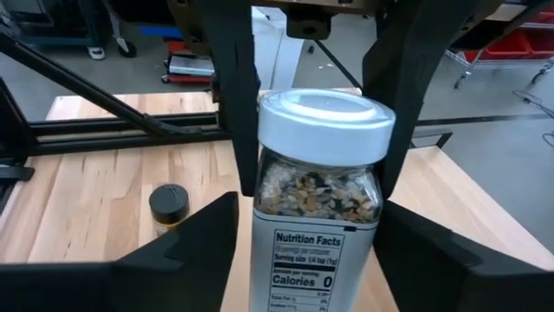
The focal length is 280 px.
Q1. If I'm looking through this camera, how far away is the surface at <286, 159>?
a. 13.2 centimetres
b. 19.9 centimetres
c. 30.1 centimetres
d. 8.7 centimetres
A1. d

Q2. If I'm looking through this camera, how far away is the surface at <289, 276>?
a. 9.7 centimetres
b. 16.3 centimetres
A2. a

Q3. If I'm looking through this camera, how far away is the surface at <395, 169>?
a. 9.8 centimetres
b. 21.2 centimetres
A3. a

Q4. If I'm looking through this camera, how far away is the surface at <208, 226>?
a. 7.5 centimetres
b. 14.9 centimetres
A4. a

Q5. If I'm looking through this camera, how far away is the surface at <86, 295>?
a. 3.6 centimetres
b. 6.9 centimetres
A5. a

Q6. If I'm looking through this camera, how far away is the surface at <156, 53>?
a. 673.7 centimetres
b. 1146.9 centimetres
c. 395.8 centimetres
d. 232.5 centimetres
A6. d

